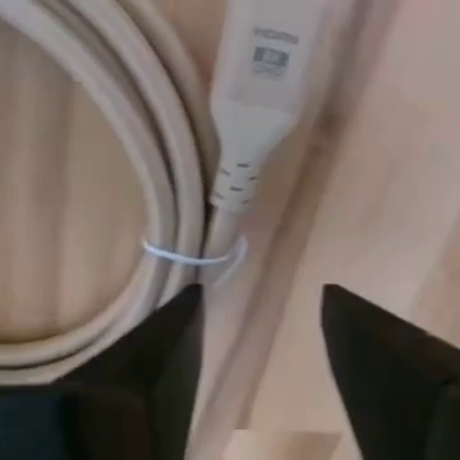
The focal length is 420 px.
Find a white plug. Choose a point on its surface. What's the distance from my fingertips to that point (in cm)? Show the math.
Where the fingertips would meet: at (266, 306), depth ≈ 11.0 cm
White plug: at (271, 36), depth ≈ 7.8 cm
Forward = object depth − fingertip depth = 7.8 − 11.0 = -3.2 cm
Right of the fingertips ≈ -0.2 cm
Down from the fingertips ≈ -5.6 cm
Distance = √(forward² + right² + down²) = √((-3.2)² + (-0.2)² + (-5.6)²) = 6.5 cm
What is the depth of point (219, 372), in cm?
14.1
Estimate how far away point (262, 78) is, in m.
0.081
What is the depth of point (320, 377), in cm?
14.9
